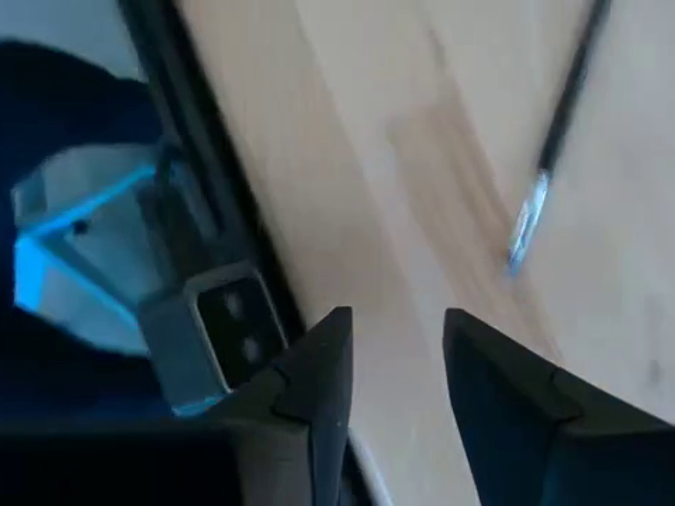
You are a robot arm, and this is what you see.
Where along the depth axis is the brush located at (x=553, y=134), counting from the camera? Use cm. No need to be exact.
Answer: About 16 centimetres
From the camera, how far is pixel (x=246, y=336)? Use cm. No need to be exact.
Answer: About 18 centimetres
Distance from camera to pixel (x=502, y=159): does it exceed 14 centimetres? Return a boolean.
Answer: True
